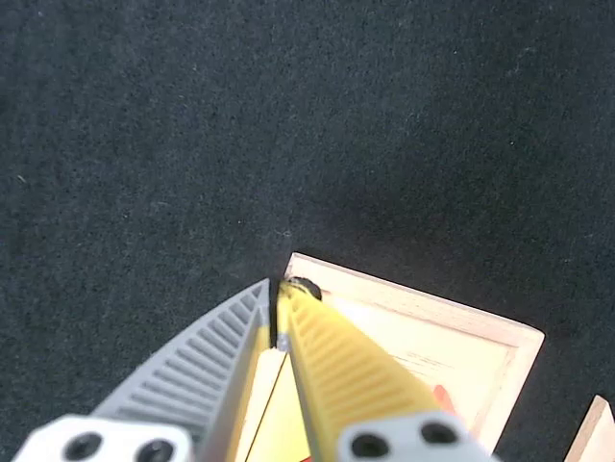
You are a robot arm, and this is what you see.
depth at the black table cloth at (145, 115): 6 inches
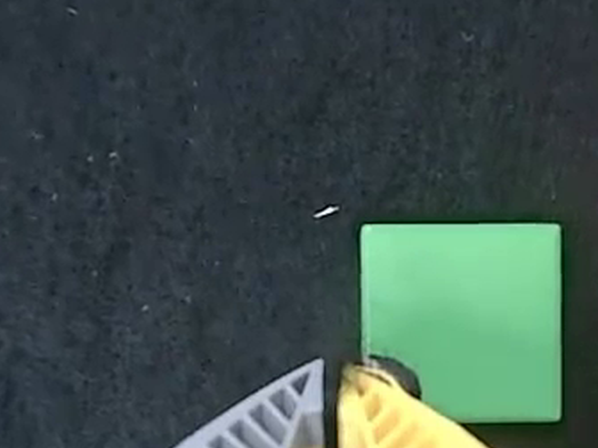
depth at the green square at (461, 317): 5 inches
